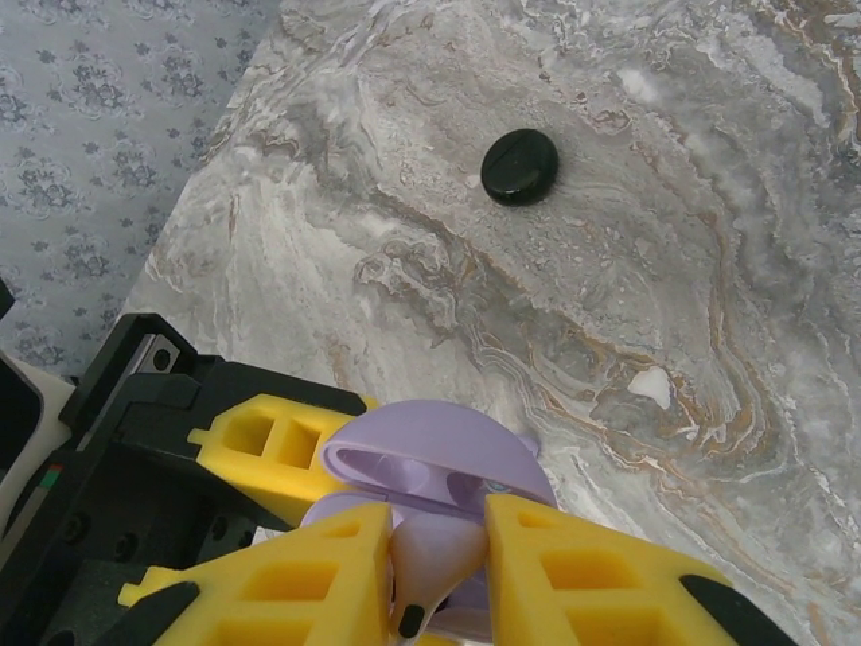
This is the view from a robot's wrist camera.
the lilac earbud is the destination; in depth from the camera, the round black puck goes closer
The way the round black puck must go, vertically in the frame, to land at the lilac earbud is down.
